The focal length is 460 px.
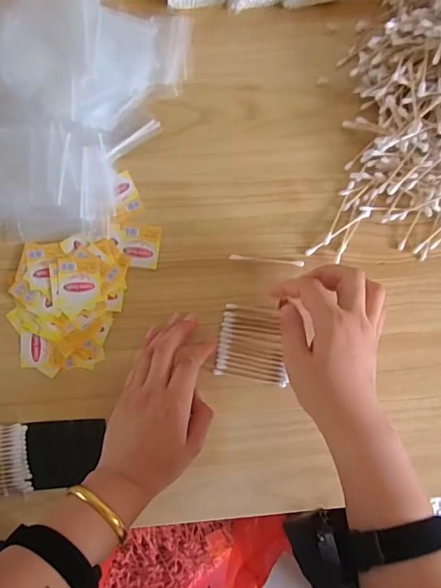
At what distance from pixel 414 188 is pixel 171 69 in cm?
25.8

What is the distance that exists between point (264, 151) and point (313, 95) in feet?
0.261

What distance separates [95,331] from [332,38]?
0.376m

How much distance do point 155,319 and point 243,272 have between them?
95 millimetres

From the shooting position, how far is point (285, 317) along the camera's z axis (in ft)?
1.312

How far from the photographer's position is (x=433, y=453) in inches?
17.56

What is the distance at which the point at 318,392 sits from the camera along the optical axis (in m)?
0.359

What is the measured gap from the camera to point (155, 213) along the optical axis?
456 millimetres

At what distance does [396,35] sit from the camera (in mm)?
484

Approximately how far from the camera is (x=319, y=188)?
48.2 cm

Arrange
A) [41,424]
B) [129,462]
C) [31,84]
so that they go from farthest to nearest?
[31,84] > [41,424] > [129,462]

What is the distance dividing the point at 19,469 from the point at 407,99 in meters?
0.499

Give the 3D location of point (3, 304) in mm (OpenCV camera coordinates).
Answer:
(-207, 12, 416)

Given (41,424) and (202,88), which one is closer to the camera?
(41,424)

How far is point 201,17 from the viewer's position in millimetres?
495

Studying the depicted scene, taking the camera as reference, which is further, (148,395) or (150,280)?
(150,280)

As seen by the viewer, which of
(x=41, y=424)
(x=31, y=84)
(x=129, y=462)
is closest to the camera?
(x=129, y=462)

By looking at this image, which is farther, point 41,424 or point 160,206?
point 160,206

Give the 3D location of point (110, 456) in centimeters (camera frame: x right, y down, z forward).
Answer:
(-9.6, 14.2, 37.2)

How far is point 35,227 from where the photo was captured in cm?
43.0

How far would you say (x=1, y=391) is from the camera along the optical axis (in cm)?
39.8

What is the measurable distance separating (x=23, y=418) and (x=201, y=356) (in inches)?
6.99

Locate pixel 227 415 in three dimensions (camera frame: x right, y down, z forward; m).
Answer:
(0.005, 0.118, 0.425)
